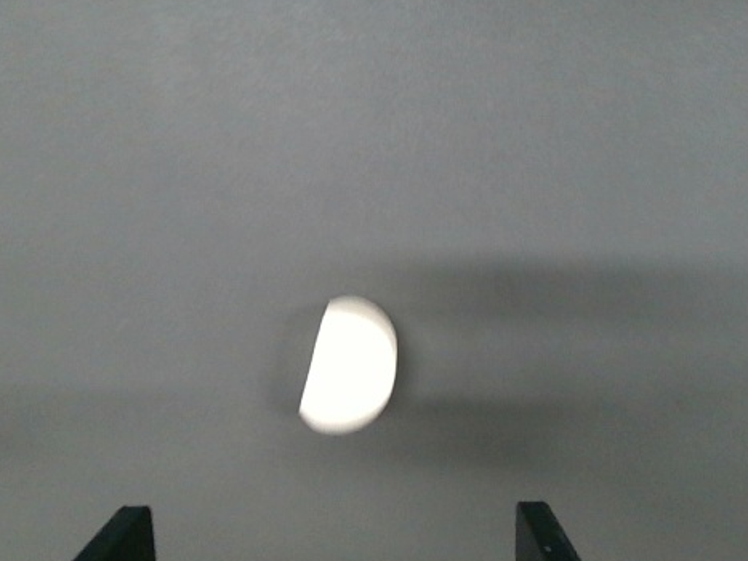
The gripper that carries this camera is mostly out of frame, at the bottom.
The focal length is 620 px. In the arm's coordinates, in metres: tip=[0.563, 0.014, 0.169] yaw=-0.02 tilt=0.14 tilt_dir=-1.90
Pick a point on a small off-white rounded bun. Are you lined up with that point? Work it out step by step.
Small off-white rounded bun: at (351, 375)
Where the gripper would land: (368, 370)
Offset right in the picture ≈ -0.008 m
Offset up in the picture ≈ -0.002 m
Picture right, in the arm's axes = (cos(yaw), sin(yaw)) = (cos(-0.02), sin(-0.02)) = (1.000, -0.020)
Picture up, in the arm's axes = (-sin(yaw), cos(yaw)) = (0.020, 1.000)
Move = offset right × picture right + offset up × picture up = -0.008 × (1.000, -0.020) + (-0.002) × (0.020, 1.000) = (-0.008, -0.002) m
New position = tip + move = (0.563, 0.014) + (-0.008, -0.002) = (0.555, 0.012) m
Distance to move = √((-0.008)² + (-0.002)²) = 0.008 m
Lined up (within 0.02 m)? 0.008 < 0.02, so yes
